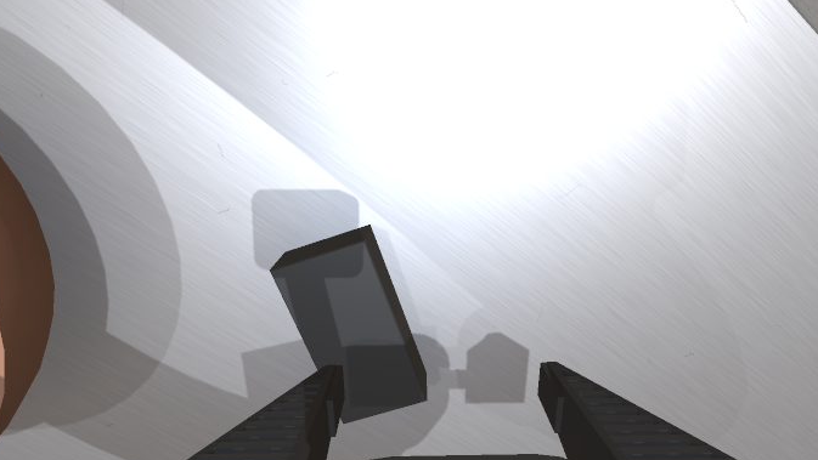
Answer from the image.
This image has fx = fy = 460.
**Question:** How distant is the block from the gripper fingertips? In cm, please. Don't use digits.
**Answer:** Five centimetres

**Question:** What forward advance puts the fingertips level with the surface at [208, 181]? In cm, please. Don't use digits.
**Answer:** Five centimetres

**Question:** What's the lateral misalignment of the surface at [208, 181] relative to the jaws? In cm, please. Don't use digits.
**Answer:** Ten centimetres to the left

